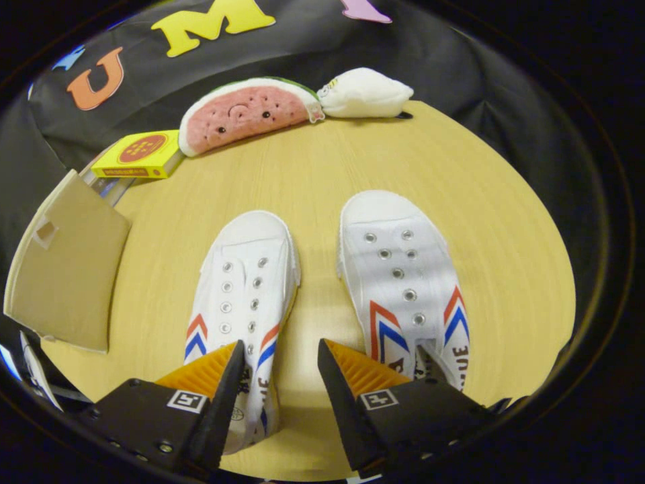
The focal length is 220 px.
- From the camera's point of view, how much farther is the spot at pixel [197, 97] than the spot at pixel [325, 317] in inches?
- 11.1 in
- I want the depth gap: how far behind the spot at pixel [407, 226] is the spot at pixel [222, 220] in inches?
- 3.4 in
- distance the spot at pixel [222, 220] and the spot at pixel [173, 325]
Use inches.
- 6.2 in
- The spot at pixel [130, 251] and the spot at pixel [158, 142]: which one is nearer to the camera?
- the spot at pixel [130, 251]
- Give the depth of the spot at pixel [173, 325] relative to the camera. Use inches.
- 6.6 in
